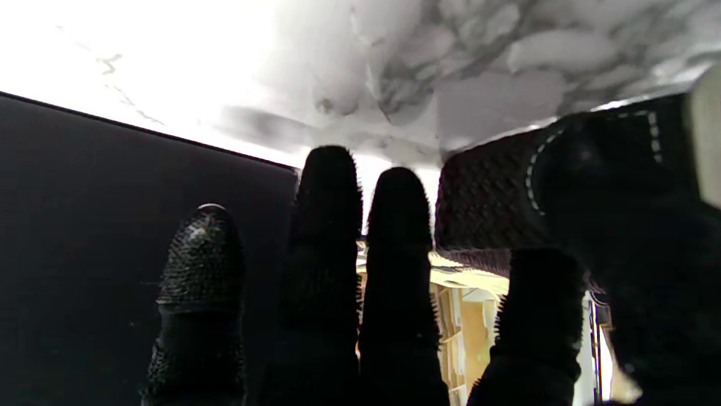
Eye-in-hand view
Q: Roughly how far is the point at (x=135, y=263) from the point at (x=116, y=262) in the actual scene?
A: 0.5 cm
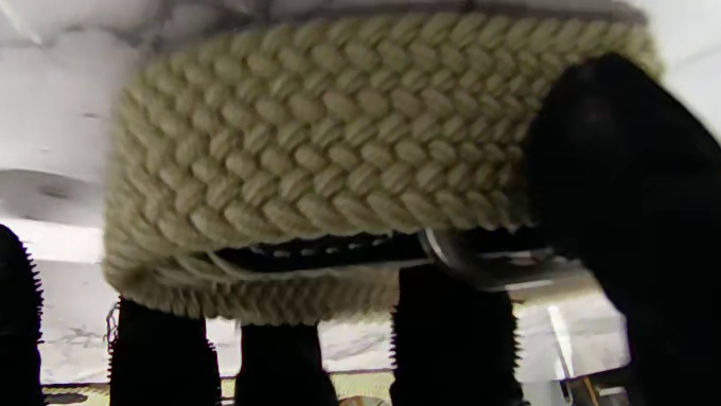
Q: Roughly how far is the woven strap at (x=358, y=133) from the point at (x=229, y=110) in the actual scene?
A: 1.9 cm
